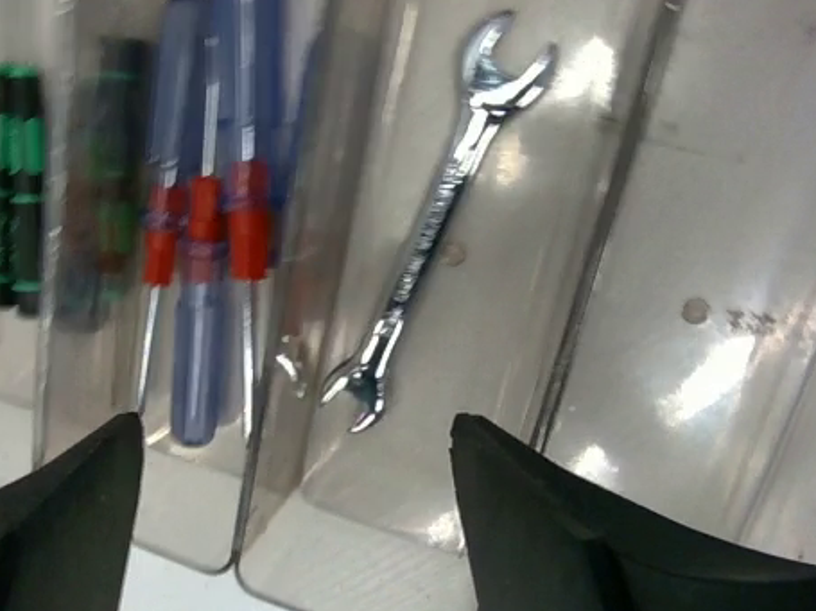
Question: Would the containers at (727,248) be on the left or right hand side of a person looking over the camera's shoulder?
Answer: right

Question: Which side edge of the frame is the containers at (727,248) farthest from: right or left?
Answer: left

